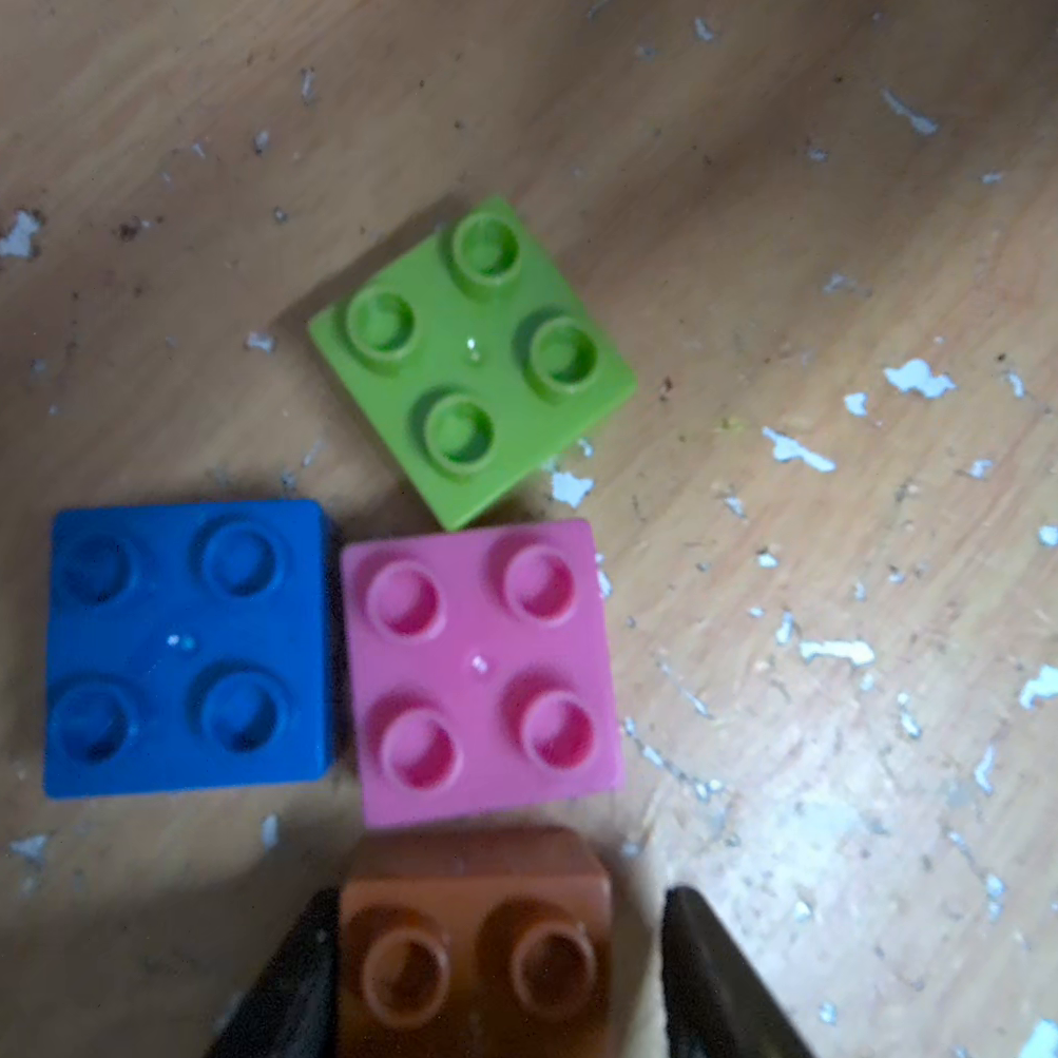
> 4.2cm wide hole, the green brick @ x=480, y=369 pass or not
Yep
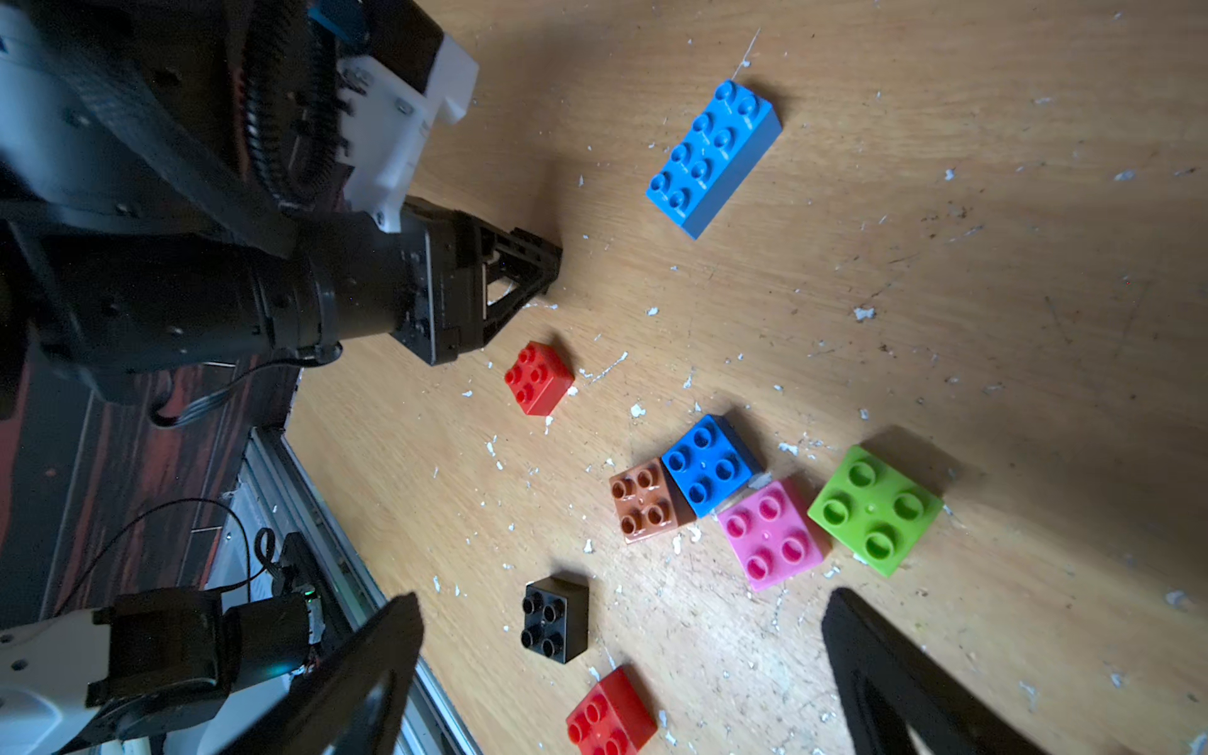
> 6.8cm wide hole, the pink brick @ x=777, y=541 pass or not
Yep
